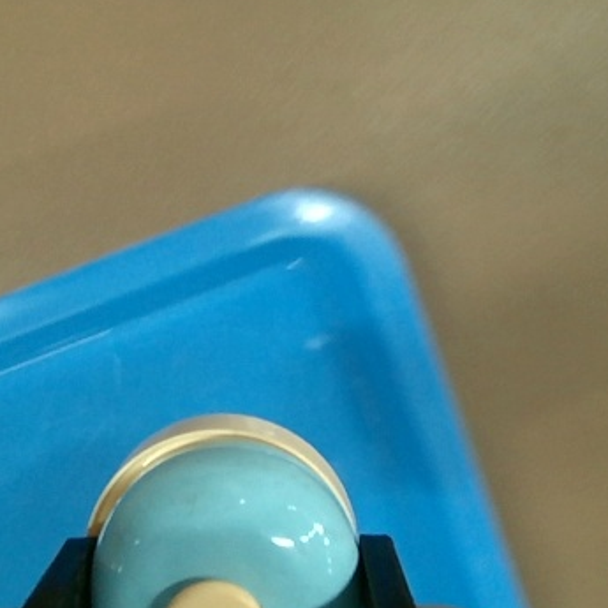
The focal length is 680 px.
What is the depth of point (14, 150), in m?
0.247
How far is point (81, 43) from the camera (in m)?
0.245
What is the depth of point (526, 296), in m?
0.265
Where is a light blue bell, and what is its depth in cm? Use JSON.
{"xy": [222, 591], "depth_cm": 12.4}
